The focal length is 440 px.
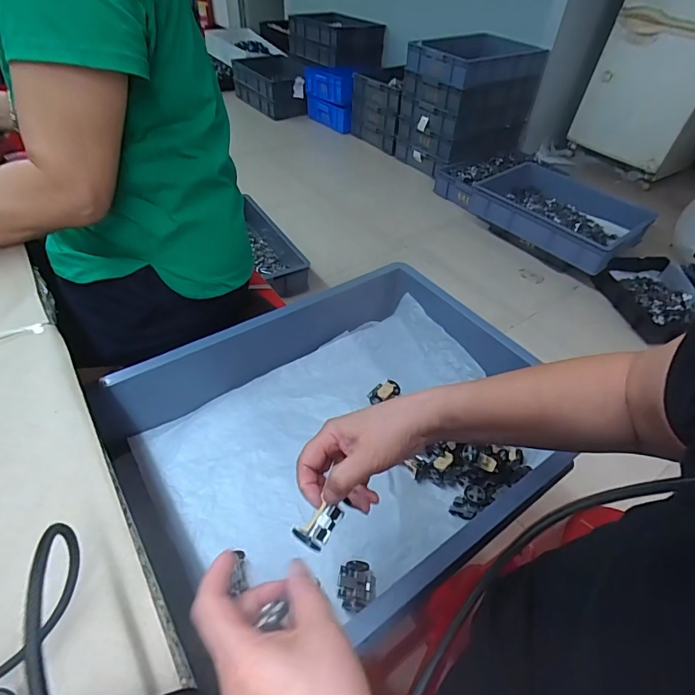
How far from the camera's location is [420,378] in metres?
0.746

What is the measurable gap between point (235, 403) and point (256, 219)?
58.42 inches

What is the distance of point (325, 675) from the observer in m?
0.211

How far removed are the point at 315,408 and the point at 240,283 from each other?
8.89 inches

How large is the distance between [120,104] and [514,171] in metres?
1.907

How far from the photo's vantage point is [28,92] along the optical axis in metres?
0.422

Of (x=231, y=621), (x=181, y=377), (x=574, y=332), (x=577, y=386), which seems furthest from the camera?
(x=574, y=332)

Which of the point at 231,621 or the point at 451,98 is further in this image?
the point at 451,98

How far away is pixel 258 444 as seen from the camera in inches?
24.80

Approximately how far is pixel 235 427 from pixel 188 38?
1.658ft

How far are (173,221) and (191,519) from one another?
1.282 ft

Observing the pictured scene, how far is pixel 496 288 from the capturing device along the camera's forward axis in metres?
1.707

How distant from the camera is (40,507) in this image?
0.956ft

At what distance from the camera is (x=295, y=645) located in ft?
0.727

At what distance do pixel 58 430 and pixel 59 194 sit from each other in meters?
0.289

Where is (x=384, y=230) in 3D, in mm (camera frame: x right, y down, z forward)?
(165, -530, 1965)

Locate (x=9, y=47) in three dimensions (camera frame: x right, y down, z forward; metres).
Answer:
(-0.317, -0.282, 0.409)

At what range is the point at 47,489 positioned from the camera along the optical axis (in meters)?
0.300

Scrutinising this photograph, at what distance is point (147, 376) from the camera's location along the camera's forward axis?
0.585 meters

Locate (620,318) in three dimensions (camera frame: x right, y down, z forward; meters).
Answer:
(0.998, -0.106, 1.591)

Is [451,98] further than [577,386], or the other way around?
[451,98]

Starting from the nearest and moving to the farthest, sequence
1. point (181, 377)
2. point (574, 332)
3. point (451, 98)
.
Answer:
point (181, 377) → point (574, 332) → point (451, 98)

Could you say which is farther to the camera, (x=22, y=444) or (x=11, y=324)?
(x=11, y=324)
